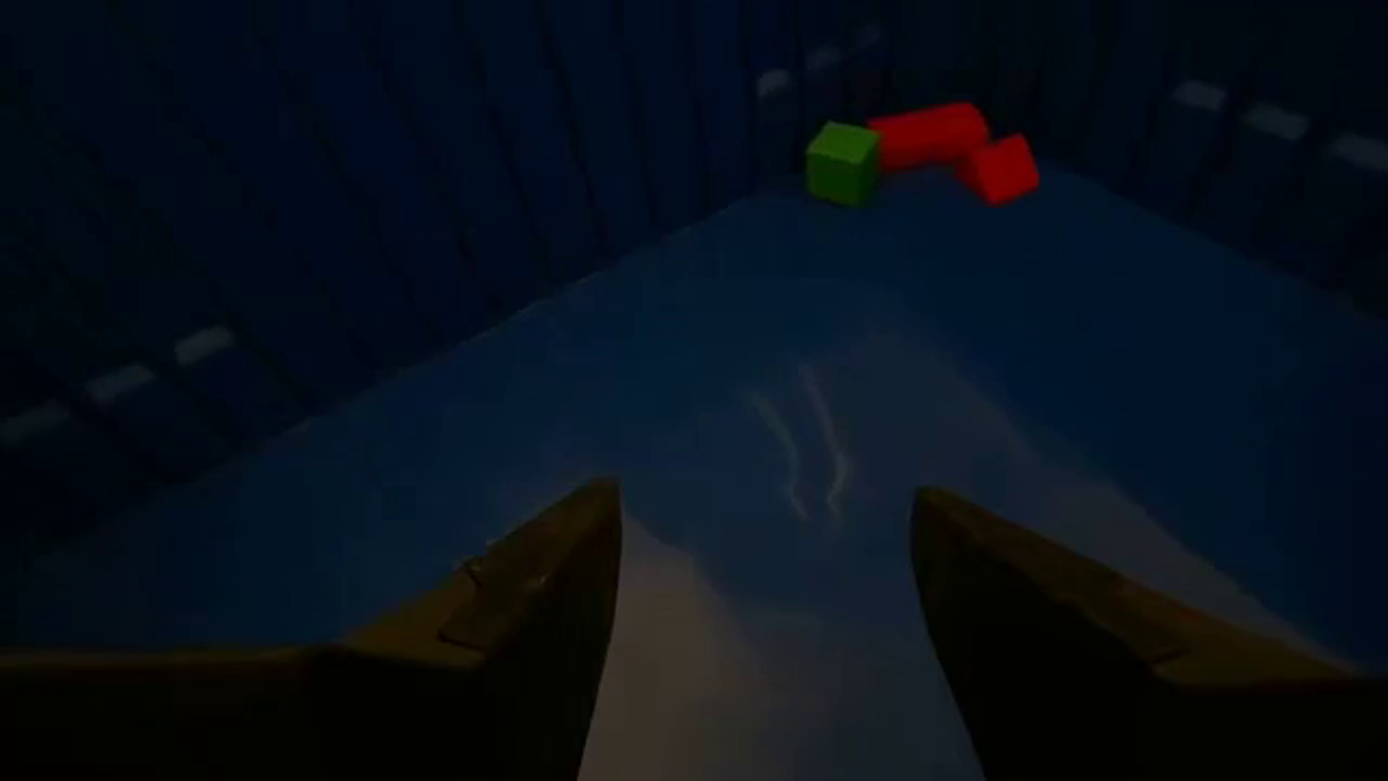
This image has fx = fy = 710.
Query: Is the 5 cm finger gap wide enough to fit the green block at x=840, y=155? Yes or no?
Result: Yes
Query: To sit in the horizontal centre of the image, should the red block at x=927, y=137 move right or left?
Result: Left
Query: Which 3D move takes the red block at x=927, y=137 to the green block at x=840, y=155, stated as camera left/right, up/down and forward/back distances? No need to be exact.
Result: Left by 5 cm, down by 2 cm, back by 2 cm
